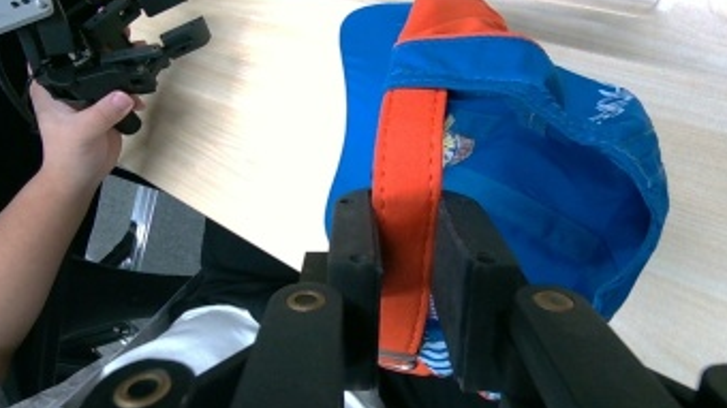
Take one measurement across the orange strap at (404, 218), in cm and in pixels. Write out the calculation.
Real span ≈ 7.3 cm
Edges: (398, 367), (411, 90)
Span in the image = sqrt((411 - 398)^2 + (367 - 90)^2) = 277 px
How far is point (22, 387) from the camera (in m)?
0.520
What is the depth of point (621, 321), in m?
0.265
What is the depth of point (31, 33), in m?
0.338
